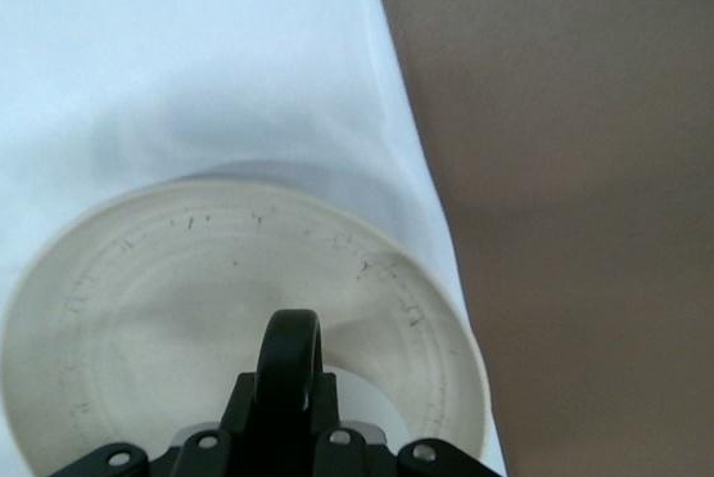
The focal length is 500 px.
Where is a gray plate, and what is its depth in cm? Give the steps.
Position in the image: (162, 295)
Edge pixels: (2, 334), (454, 312)
Size in pixels = sqrt((454 - 2)**2 + (334 - 312)**2) = 453 px
Actual size ~ 21.3 cm
Distance = focal length * actual size / size in pixels = 500 * 21.3 / 453 = 23.5 cm
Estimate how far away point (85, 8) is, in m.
0.204
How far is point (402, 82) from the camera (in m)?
0.207
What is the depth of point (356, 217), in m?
0.213
